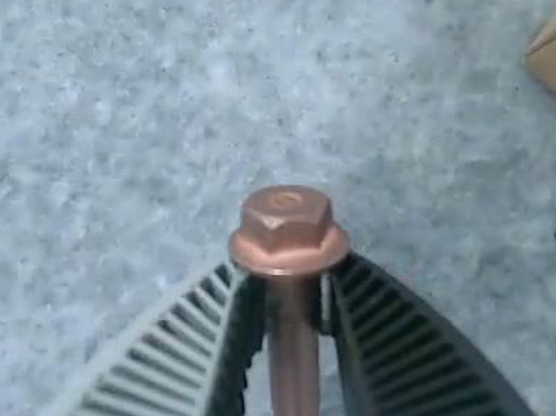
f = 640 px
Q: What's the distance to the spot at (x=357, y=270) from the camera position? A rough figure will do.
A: 0.11 m
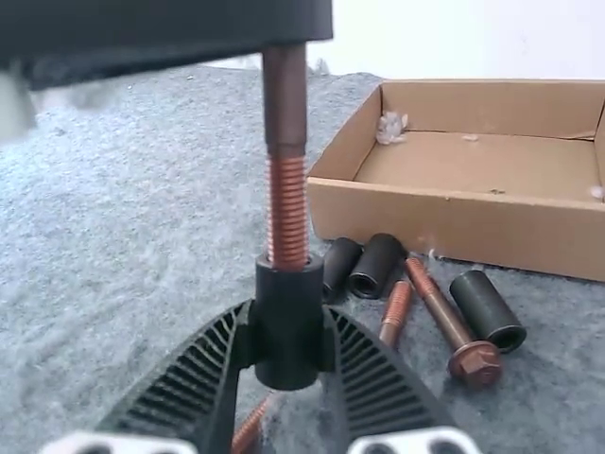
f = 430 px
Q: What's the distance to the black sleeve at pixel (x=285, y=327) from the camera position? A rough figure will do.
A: 0.11 m
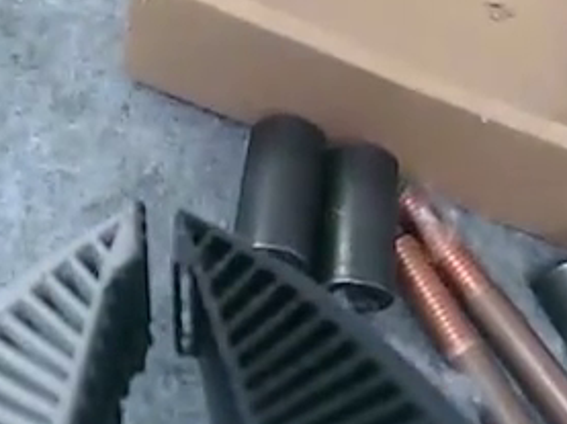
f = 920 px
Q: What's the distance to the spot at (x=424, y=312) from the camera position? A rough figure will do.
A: 0.21 m
